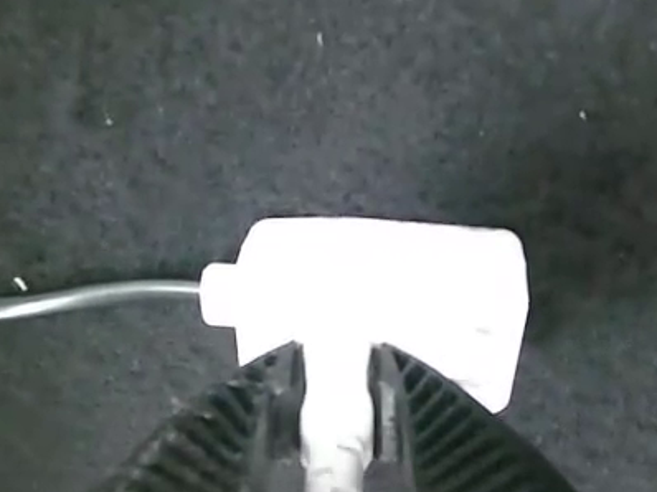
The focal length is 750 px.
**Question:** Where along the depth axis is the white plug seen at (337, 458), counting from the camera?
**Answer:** Roughly 0.12 metres.

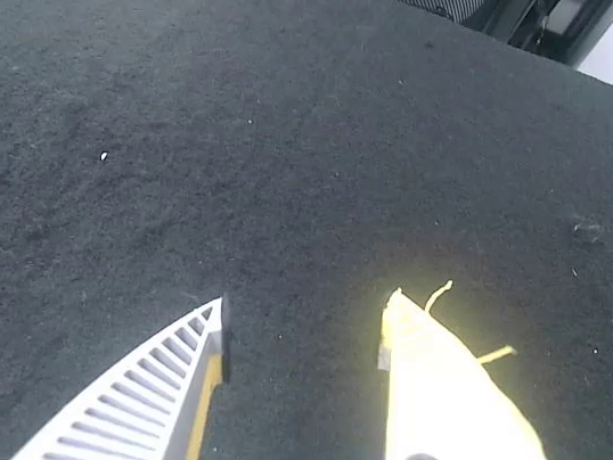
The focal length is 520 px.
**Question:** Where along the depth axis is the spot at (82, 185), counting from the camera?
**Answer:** Roughly 0.22 metres.

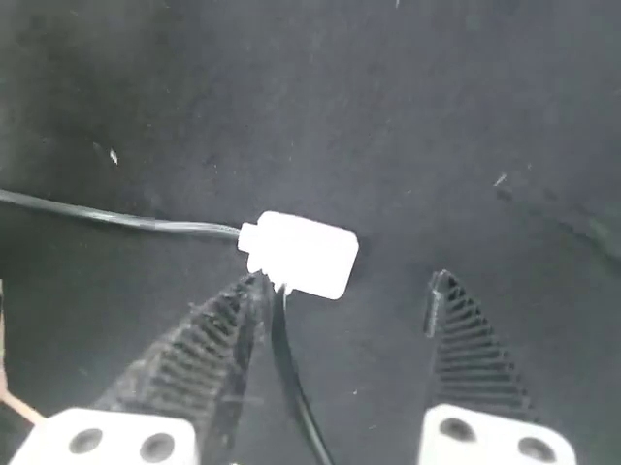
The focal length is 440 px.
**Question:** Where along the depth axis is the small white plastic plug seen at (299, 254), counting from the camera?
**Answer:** Roughly 0.21 metres.

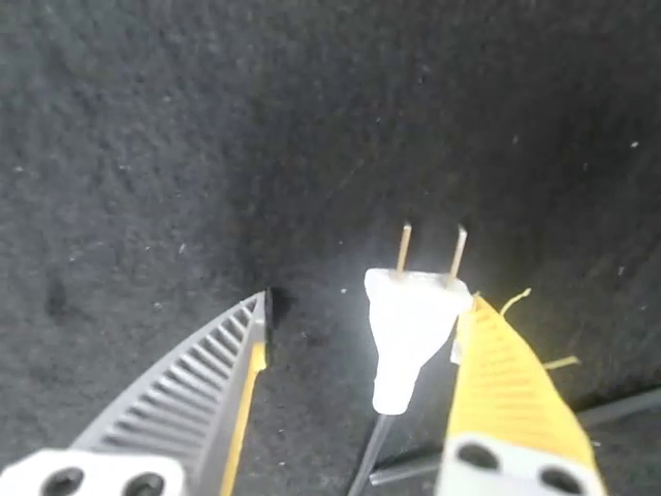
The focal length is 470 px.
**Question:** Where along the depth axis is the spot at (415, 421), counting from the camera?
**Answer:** Roughly 0.14 metres.

